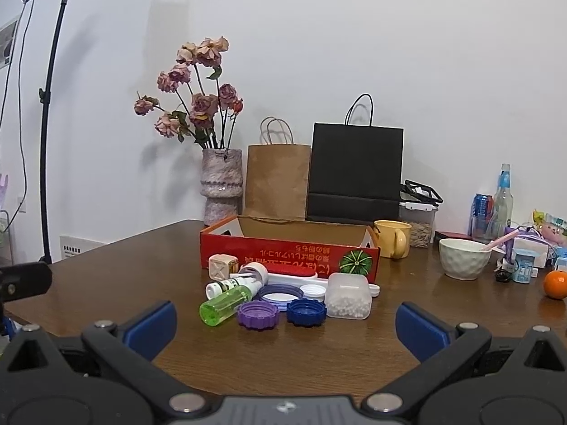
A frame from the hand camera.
how far between the green bottle at pixel (217, 309) and the purple screw cap at pixel (255, 315)
[A] 0.07 meters
[B] 0.05 meters
Answer: B
need width of the purple screw cap at pixel (255, 315)
[A] 0.05 meters
[B] 0.09 meters
Answer: A
Does the width of the blue screw cap at pixel (303, 313) exceed 0.026 meters?
[A] No
[B] Yes
Answer: B
